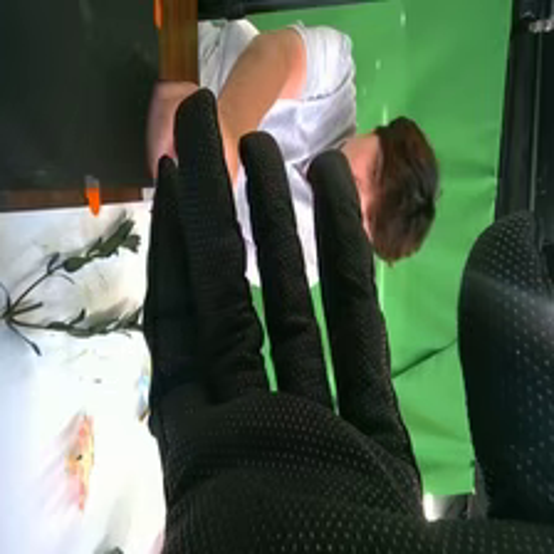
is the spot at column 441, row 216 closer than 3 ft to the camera No.
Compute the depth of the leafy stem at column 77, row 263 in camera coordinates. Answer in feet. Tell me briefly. Looks like 0.7 ft.
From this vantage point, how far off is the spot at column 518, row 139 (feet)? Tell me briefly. Around 8.8 ft.
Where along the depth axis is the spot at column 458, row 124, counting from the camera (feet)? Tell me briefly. That's 4.7 ft.
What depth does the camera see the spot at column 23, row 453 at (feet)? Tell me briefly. The depth is 0.6 ft.
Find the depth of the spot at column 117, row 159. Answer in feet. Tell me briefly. Looks like 0.9 ft.
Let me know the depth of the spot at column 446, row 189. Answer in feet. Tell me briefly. It's 4.9 ft away.
